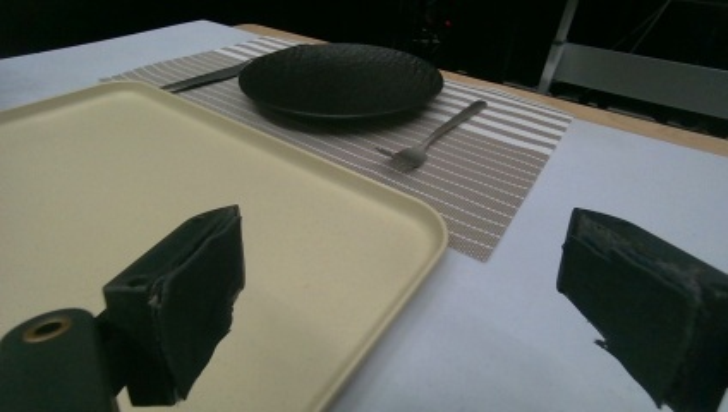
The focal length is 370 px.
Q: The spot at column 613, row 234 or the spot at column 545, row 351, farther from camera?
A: The spot at column 545, row 351
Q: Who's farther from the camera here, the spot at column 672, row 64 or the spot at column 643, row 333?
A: The spot at column 672, row 64
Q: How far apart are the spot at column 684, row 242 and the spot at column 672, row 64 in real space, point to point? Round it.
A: 145 centimeters
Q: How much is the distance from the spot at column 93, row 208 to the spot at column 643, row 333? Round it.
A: 29 centimeters
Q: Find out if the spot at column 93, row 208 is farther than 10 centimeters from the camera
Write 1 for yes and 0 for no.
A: 1
